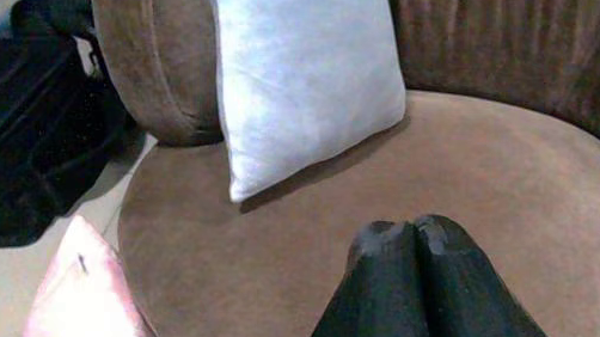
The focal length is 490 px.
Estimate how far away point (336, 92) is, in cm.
49.9
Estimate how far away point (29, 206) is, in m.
0.936
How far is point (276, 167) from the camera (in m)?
0.500
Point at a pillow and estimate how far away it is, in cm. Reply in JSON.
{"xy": [312, 83], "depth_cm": 48.2}
